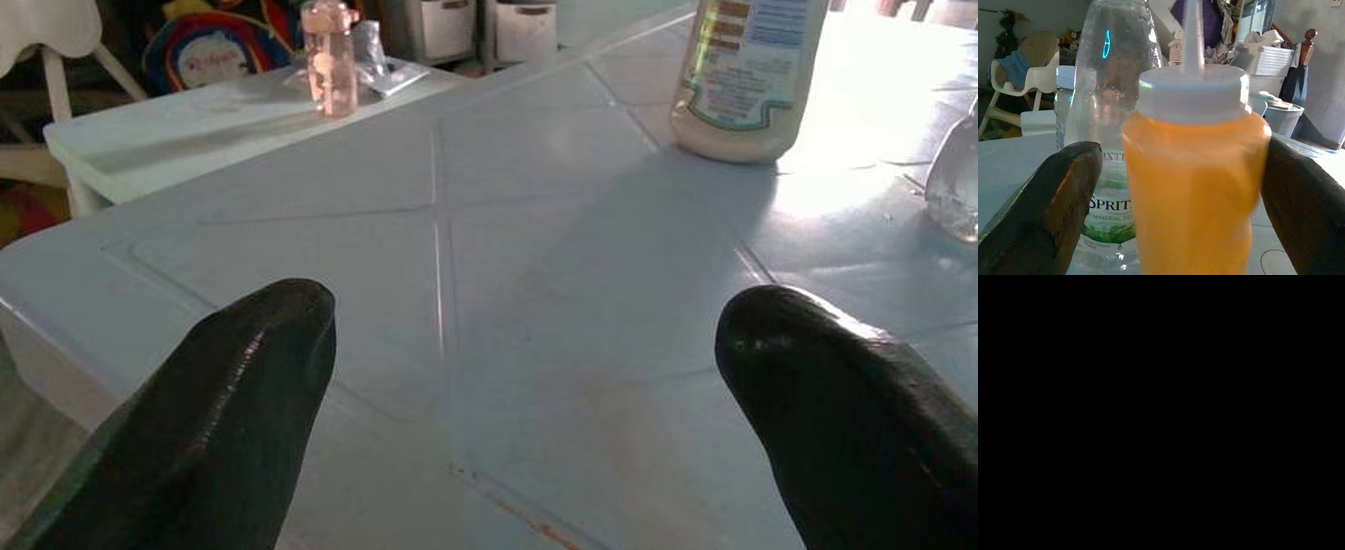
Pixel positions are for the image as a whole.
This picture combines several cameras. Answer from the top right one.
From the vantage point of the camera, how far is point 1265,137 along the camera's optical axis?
0.075 metres

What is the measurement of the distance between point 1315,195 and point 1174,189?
0.038m

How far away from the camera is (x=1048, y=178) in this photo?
62mm

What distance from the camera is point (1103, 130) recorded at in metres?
0.128

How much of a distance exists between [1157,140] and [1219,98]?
0.022 m

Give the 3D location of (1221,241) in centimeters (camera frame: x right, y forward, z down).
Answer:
(2.1, 7.8, 3.6)

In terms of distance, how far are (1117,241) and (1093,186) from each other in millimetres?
74

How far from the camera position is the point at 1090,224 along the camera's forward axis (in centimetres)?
14.3

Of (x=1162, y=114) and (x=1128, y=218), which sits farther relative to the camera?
(x=1128, y=218)

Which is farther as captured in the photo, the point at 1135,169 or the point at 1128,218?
the point at 1128,218

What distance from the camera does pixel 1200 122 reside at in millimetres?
68

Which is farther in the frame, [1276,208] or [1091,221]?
[1091,221]

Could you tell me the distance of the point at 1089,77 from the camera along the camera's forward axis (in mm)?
127

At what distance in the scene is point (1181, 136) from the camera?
0.222ft

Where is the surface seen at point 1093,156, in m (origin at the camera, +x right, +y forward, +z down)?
(-0.025, 0.086, 0.008)

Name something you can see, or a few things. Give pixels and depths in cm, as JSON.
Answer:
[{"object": "orange squeeze bottle", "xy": [1194, 189], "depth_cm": 6.7}]

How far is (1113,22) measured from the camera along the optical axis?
0.121m

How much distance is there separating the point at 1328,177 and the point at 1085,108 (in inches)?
4.46
